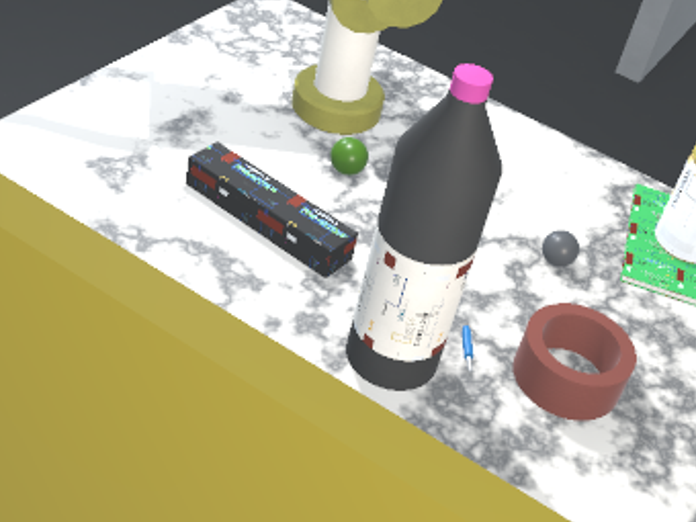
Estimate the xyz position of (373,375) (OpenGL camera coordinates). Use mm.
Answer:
(23, -103, -967)

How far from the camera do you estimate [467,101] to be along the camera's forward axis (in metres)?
0.800

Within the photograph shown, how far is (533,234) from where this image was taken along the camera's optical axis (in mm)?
1181

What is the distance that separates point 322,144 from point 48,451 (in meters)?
0.846

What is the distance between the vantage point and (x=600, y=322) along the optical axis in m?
1.017

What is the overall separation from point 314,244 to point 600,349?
0.973 feet

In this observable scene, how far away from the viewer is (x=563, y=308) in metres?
1.024

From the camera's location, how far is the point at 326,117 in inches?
48.81

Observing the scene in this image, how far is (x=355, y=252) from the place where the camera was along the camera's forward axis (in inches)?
43.50

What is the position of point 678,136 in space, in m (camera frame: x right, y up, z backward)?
(0.875, 0.330, -2.788)

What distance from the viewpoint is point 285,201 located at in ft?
3.566

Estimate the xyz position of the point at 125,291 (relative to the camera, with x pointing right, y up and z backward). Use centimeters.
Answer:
(-7.2, -1.0, -35.0)

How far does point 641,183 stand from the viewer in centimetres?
129.5

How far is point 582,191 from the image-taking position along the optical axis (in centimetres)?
126.0
